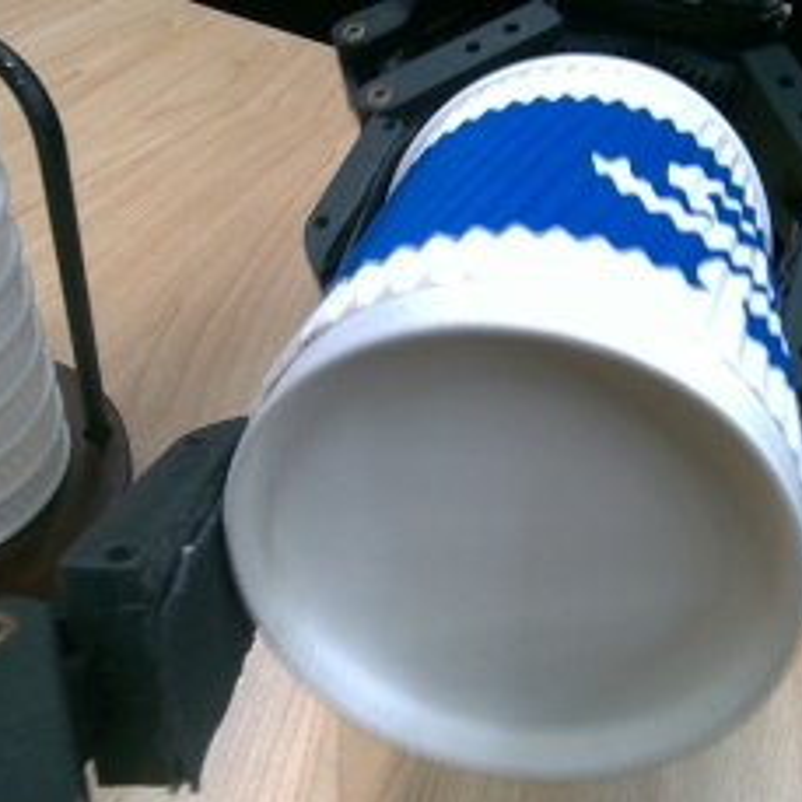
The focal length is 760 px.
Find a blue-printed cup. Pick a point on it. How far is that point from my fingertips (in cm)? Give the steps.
Where the fingertips would meet: at (514, 463), depth ≈ 11.2 cm
Blue-printed cup: at (520, 516), depth ≈ 7.2 cm
Forward = object depth - fingertip depth = 7.2 - 11.2 = -4.0 cm
Right of the fingertips ≈ -0.3 cm
Down from the fingertips ≈ 0.3 cm
Total distance = sqrt(forward^2 + right^2 + down^2) = sqrt((-4.0)^2 + (-0.3)^2 + 0.3^2) = 4.0 cm
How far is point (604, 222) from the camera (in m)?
0.072
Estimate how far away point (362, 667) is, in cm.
8.2
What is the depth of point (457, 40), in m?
0.156
